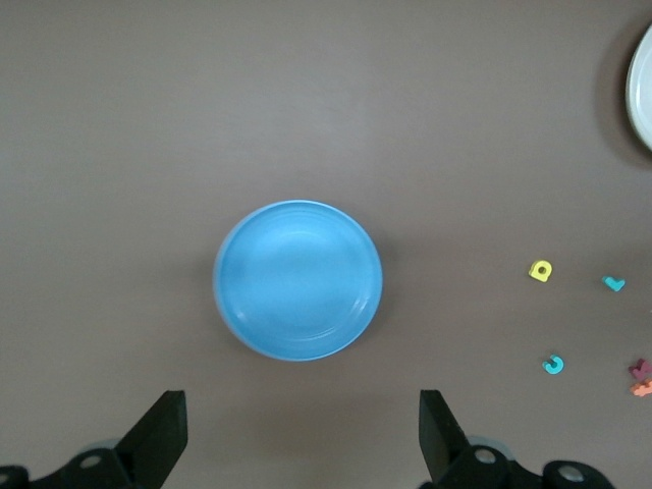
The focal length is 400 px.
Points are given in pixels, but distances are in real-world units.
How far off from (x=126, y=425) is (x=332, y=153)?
1.444 ft

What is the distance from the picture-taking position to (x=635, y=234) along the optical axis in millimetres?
510

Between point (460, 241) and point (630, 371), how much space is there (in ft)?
1.029

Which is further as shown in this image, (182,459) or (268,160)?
(182,459)

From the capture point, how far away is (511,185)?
1.604ft

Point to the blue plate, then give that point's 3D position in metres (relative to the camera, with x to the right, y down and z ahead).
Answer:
(297, 280), at (-0.038, 0.039, 0.488)

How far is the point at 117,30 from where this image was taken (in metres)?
0.433

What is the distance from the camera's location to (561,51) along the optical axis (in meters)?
0.465

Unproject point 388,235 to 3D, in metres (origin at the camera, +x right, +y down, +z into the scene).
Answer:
(0.074, -0.016, 0.490)

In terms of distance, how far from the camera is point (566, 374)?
1.770 ft

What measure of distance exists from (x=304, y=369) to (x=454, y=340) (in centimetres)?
20.2

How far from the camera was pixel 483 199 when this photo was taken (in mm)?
490

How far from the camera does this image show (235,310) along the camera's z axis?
482 millimetres

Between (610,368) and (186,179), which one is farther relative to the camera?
(610,368)

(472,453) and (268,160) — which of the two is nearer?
(472,453)

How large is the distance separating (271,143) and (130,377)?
13.64 inches

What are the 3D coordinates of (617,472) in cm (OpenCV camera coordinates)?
(42.1, 32.6, 57.3)

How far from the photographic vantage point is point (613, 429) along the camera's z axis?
560 millimetres
